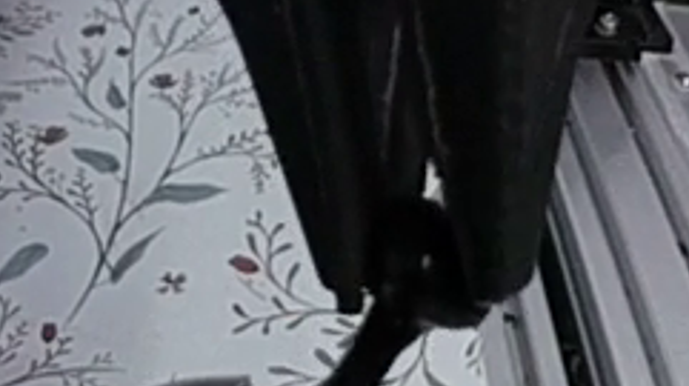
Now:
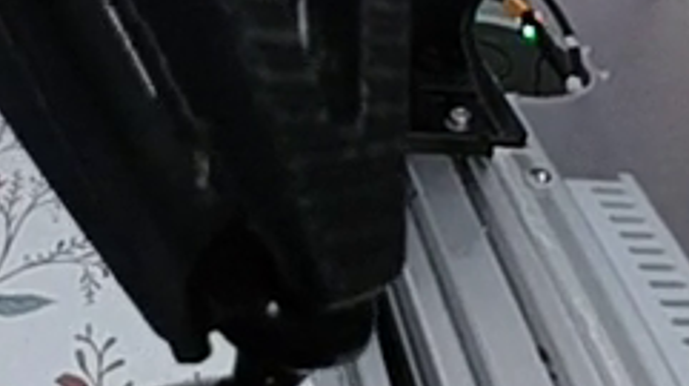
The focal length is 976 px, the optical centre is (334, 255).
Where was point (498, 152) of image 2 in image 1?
[646, 57]
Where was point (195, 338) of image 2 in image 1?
moved
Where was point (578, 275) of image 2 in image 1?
out of view
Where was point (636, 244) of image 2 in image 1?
out of view
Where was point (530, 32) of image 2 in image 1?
out of view
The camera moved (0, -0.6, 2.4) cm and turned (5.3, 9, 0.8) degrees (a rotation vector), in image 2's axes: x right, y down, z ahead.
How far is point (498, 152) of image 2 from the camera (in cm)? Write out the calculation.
Same point in image 1: (646, 57)
Lens distortion: too large to triangulate
Depth by eye: about 43.9 cm
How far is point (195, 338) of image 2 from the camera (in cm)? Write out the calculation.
Same point in image 1: it moved, so can't triangulate
Depth by eye: about 9.0 cm
